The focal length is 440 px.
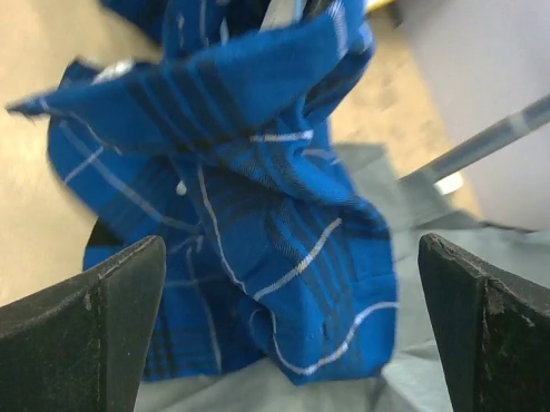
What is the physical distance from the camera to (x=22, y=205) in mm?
424

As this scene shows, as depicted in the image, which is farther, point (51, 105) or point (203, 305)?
point (203, 305)

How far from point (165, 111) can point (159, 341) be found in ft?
0.924

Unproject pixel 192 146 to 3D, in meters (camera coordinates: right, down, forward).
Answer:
(-0.034, -0.025, 0.183)

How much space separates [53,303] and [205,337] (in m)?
0.341

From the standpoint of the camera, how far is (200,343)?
1.344ft

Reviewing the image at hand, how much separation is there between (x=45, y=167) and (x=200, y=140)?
1.084ft

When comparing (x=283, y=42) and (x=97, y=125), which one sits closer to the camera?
(x=283, y=42)

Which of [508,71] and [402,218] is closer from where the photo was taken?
[402,218]

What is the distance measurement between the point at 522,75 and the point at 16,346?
706 millimetres

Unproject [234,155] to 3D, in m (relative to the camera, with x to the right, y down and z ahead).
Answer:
(-0.016, -0.021, 0.179)

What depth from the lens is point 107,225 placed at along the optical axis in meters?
0.440

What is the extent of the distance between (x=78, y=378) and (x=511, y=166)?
2.295ft

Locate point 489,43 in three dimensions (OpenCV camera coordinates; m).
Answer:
(0.326, -0.246, 0.640)

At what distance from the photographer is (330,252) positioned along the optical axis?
19.2 cm

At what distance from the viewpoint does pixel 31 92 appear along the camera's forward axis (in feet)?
1.499

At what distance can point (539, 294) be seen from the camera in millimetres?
88

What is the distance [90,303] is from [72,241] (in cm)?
37.2

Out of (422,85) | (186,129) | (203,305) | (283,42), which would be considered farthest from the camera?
(422,85)

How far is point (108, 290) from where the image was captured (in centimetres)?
10.4

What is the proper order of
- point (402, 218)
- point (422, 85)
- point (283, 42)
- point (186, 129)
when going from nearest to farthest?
point (283, 42), point (186, 129), point (402, 218), point (422, 85)

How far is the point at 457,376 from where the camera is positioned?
0.113 meters

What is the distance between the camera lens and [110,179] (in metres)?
0.439
